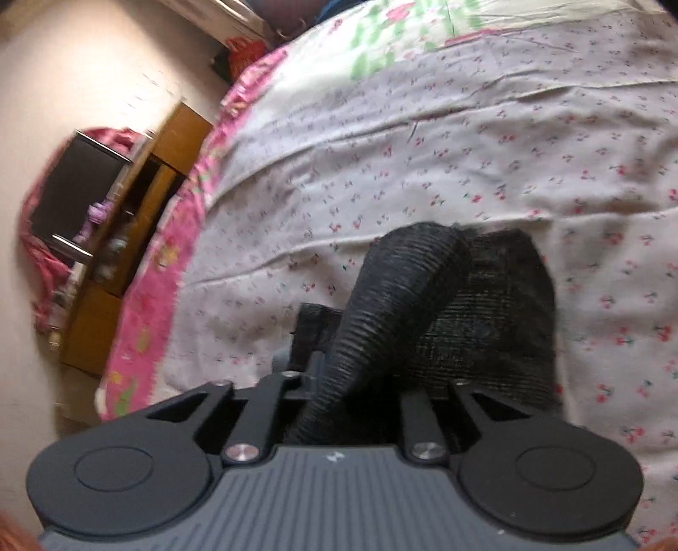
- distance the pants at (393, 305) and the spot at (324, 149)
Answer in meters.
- 0.420 meters.
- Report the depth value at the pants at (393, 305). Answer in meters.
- 0.087 meters.
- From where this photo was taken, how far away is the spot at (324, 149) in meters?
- 0.448 meters.
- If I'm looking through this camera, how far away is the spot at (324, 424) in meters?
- 0.082 meters.
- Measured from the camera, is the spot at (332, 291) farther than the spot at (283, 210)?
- No.
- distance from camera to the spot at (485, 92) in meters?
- 0.319 meters.
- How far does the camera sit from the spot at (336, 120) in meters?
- 0.486 meters.
